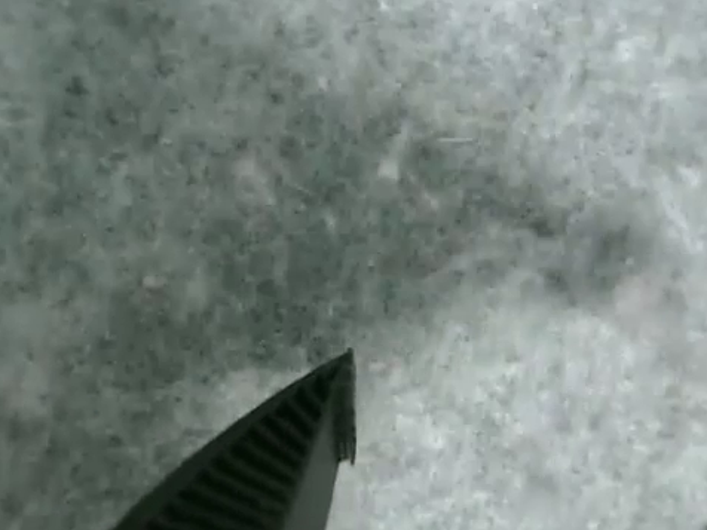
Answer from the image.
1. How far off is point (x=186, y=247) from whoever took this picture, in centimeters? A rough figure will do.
13 centimeters or so.
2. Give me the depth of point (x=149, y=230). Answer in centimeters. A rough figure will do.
I'd estimate 13 centimeters.
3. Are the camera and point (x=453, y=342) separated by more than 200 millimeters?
No
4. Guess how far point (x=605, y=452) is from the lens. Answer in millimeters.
Depth: 143 millimeters.
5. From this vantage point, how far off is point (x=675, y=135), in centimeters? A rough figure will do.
15 centimeters, roughly.
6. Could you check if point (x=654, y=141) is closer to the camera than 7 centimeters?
No
